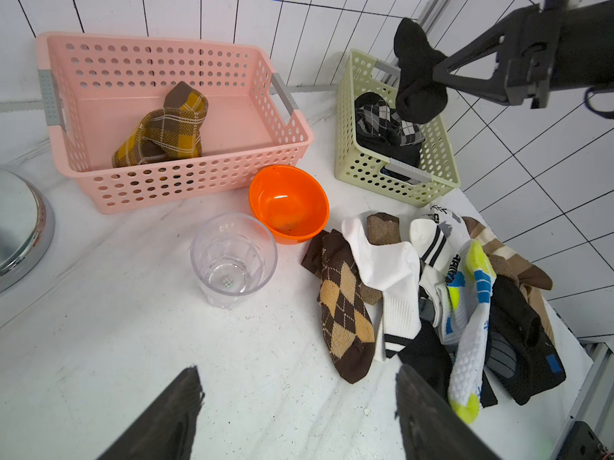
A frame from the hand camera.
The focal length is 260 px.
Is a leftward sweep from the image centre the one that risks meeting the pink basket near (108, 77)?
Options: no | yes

yes

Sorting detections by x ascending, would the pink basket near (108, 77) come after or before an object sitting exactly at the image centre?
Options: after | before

before

